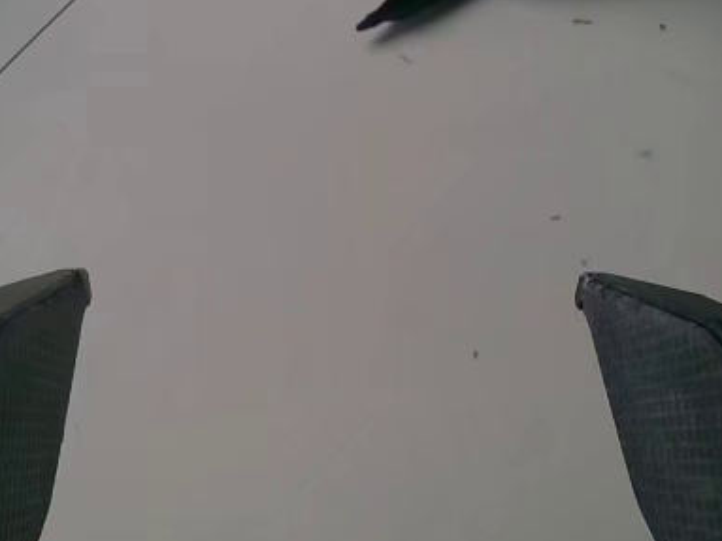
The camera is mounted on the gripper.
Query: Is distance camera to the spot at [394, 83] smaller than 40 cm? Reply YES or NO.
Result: YES.
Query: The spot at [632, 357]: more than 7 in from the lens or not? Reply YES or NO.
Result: NO.
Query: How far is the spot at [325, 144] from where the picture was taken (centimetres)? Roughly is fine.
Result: 23 cm, roughly.
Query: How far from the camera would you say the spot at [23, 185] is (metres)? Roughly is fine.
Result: The depth is 0.22 m.
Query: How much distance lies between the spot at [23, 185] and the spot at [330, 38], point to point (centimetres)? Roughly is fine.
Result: roughly 11 cm
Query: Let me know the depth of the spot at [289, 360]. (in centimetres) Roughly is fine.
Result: Roughly 19 cm from the viewpoint.
